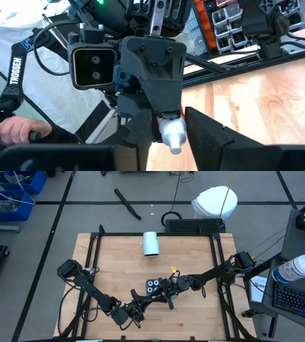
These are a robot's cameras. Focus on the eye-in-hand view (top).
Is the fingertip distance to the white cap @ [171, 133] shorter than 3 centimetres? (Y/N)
Y.
